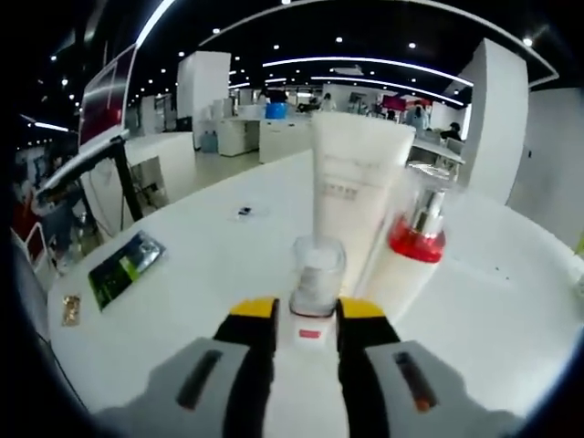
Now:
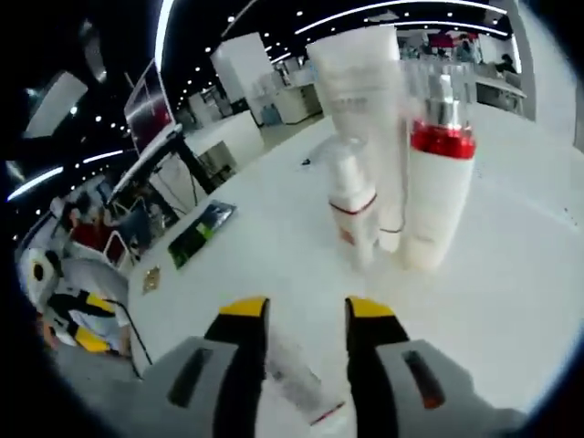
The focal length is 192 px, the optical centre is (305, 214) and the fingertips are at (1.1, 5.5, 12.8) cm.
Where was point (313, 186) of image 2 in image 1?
[251, 243]
